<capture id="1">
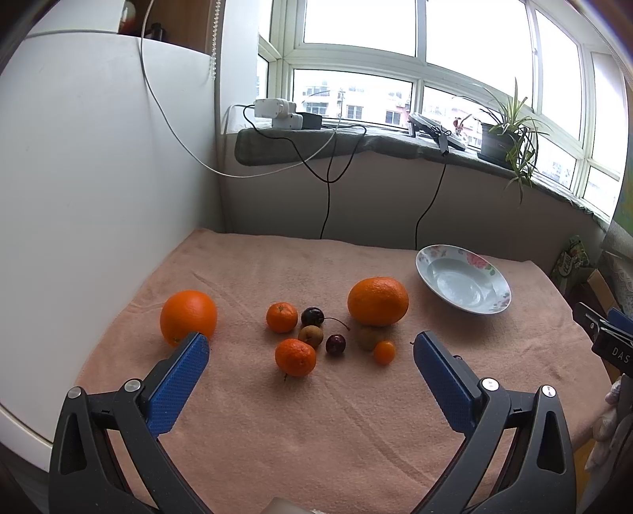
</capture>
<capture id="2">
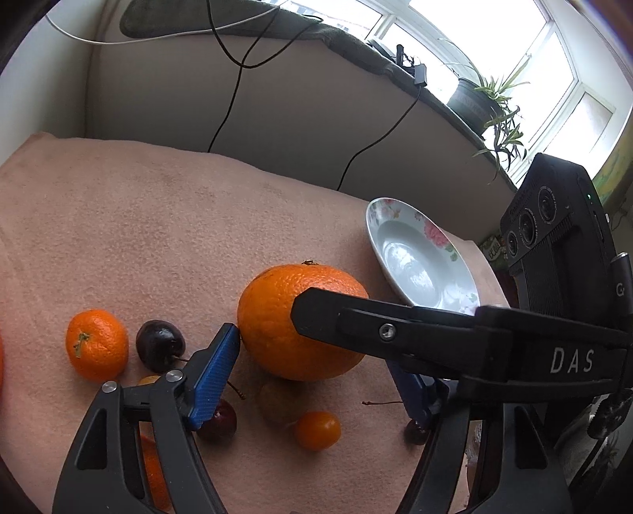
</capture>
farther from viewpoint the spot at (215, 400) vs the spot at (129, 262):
spot at (129, 262)
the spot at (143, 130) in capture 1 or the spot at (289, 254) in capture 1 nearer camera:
spot at (143, 130) in capture 1
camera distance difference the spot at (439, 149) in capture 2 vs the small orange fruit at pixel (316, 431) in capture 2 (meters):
0.32
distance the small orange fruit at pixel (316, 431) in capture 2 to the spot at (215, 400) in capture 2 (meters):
0.06
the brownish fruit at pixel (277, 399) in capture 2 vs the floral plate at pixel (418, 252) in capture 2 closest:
brownish fruit
